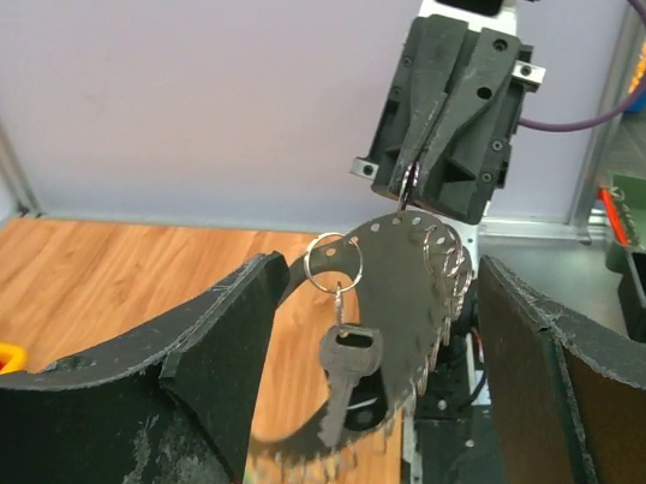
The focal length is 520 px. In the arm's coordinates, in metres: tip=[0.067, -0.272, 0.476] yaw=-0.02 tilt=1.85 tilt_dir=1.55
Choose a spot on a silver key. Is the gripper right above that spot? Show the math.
Silver key: pixel (344, 362)
Spot straight below the gripper: below the image
Error right in the image ~ -0.013 m
Error up in the image ~ 0.018 m
Image right, in the arm's axes = (cos(yaw), sin(yaw)) = (cos(-0.02), sin(-0.02)) = (1.000, -0.020)
Image up, in the arm's axes = (-sin(yaw), cos(yaw)) = (0.020, 1.000)
Move = error right * image right + error up * image up = -0.013 * (1.000, -0.020) + 0.018 * (0.020, 1.000) = (-0.013, 0.018) m
Goal = tip + move = (0.067, -0.272) + (-0.013, 0.018) = (0.054, -0.254) m
Length of the move = sqrt((-0.013)**2 + 0.018**2) = 0.022 m
Lined up (within 0.02 m)? 0.022 >= 0.02, so no
